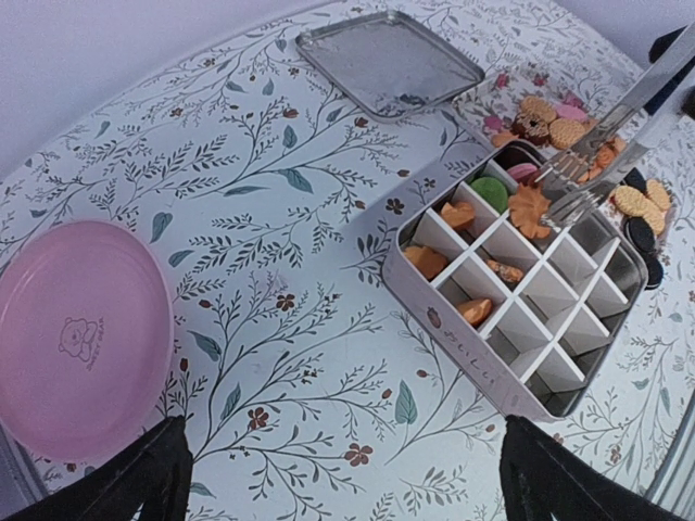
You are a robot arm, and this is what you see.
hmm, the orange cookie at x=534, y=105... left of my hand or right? right
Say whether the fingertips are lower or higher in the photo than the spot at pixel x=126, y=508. higher
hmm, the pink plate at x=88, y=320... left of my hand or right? left
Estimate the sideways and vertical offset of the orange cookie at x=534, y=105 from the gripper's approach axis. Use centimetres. 23.4 centimetres right, 8.6 centimetres up
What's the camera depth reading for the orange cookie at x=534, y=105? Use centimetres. 39.1 centimetres
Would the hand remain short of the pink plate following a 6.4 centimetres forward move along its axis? yep
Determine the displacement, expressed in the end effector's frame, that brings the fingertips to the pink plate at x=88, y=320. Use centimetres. 21.1 centimetres left, 7.0 centimetres down, 14.1 centimetres forward
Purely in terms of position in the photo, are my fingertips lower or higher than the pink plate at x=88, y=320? lower
